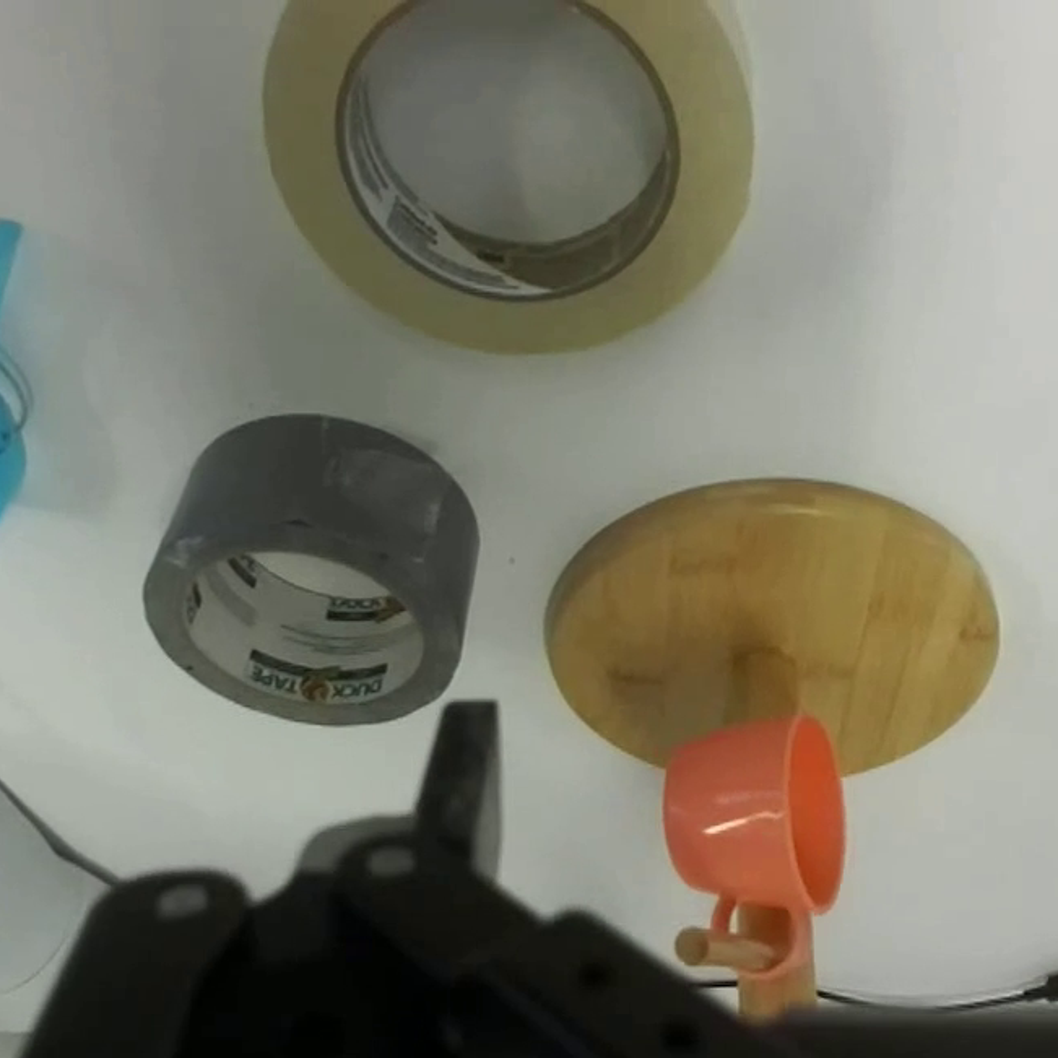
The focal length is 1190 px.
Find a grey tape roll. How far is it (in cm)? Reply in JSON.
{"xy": [251, 615], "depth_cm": 41.8}
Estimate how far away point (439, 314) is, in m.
0.318
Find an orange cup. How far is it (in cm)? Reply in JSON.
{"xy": [756, 818], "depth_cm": 32.5}
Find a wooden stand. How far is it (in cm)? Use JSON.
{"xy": [771, 598], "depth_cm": 39.9}
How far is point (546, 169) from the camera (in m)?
0.314
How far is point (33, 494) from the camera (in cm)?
41.4
